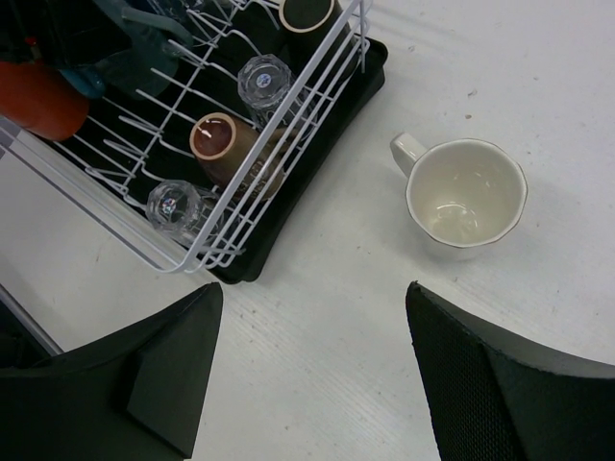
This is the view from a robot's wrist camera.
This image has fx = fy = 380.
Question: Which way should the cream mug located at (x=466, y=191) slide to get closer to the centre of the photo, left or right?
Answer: Left

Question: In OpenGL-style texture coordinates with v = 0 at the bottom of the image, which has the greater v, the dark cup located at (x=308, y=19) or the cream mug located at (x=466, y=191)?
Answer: The dark cup

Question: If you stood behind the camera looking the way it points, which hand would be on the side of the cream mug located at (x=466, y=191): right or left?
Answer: Right

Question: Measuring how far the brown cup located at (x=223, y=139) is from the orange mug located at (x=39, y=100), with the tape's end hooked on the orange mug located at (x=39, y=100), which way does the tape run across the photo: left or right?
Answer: Right

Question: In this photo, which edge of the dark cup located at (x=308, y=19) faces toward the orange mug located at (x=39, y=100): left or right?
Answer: Left

